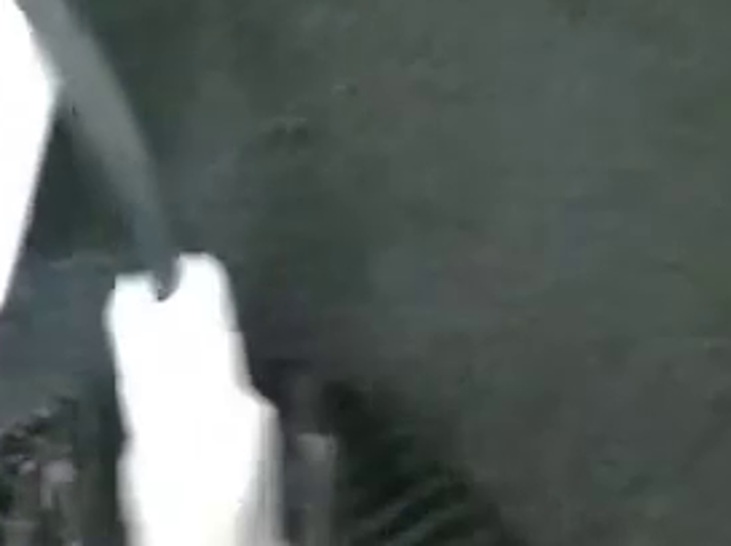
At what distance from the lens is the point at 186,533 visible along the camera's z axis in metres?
0.107

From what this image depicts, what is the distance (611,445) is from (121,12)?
66 mm

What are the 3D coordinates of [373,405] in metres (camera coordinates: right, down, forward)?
(0.001, 0.013, 0.122)

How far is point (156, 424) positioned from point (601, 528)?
2.07 inches

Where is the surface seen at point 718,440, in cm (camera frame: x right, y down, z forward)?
(3.6, 1.7, 13.2)

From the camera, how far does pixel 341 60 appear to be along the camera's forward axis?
108mm

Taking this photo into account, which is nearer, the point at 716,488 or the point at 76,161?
the point at 76,161

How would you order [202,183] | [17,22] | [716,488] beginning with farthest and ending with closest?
[716,488]
[202,183]
[17,22]

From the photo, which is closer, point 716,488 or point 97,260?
point 97,260

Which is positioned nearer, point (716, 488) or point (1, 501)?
point (1, 501)

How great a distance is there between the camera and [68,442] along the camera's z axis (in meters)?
0.112

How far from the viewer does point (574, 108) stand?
0.114m

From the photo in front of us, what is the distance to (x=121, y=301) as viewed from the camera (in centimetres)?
10.9

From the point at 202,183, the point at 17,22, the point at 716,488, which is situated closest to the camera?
the point at 17,22

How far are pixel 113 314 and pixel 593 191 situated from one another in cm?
4.6

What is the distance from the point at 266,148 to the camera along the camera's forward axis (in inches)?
4.33

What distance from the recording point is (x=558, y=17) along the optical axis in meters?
0.111

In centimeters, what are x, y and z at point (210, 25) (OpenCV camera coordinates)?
(-1.3, -2.2, 10.5)

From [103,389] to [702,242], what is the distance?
5.9 centimetres

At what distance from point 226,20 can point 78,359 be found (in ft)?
0.116

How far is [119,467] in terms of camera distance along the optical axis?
0.389 ft

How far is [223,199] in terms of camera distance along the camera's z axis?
0.364ft

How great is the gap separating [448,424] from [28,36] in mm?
59
